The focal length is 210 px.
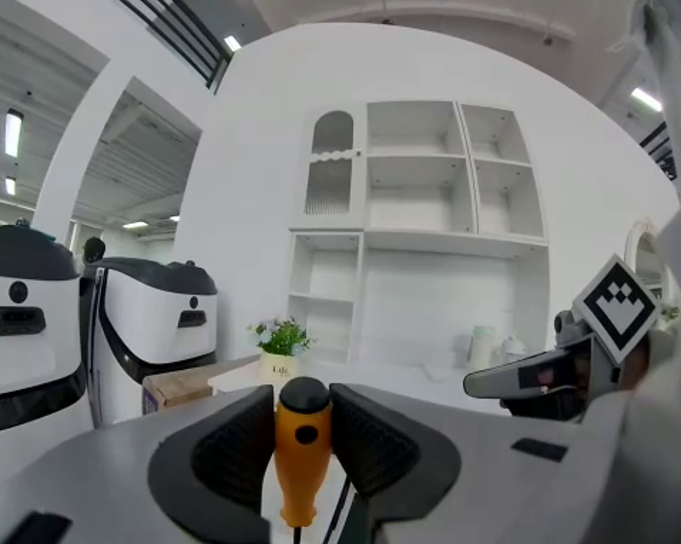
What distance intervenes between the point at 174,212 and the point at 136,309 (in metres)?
4.475

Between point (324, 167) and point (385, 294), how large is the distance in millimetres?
607

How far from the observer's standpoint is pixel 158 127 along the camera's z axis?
157.0 cm

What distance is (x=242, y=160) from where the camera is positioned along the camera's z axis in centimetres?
127.7

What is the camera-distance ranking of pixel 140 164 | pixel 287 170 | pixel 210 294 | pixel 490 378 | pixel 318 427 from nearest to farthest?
pixel 318 427 → pixel 490 378 → pixel 210 294 → pixel 287 170 → pixel 140 164

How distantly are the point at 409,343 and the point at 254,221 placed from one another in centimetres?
103.7

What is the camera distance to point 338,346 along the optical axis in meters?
0.966

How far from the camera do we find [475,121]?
0.852 metres

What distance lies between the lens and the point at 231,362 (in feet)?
2.516

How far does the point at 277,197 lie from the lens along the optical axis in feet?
3.767

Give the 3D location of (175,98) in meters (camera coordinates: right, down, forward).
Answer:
(-1.248, -1.436, 1.150)

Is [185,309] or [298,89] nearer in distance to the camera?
[185,309]

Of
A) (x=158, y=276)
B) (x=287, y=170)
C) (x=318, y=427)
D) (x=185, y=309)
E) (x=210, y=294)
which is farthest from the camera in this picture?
(x=287, y=170)

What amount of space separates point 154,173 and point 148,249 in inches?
120.30

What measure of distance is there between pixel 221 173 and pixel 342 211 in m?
1.105

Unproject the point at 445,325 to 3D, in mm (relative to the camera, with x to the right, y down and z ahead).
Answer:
(454, 224, 888)

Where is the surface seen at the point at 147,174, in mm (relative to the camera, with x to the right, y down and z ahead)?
(-2931, -1596, 2388)

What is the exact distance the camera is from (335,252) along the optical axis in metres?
1.044

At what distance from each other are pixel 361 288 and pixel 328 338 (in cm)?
33.4

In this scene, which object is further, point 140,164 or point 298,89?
point 140,164

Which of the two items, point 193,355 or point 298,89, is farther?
point 298,89

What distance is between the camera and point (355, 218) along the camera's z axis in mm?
779

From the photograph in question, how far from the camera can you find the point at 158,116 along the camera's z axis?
1.199 metres
